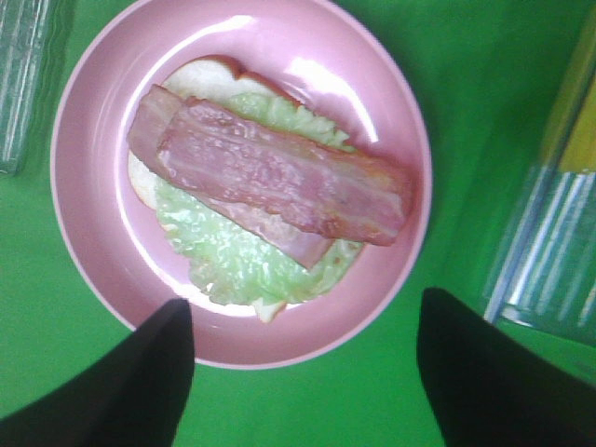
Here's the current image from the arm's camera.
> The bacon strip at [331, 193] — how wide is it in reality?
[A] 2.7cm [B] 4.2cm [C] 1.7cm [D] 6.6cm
B
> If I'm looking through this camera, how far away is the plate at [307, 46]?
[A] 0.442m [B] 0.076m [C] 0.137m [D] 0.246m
D
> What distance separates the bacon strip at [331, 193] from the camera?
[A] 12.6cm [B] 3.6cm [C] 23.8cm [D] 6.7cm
C
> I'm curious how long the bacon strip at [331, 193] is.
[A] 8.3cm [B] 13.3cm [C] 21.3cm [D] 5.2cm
B
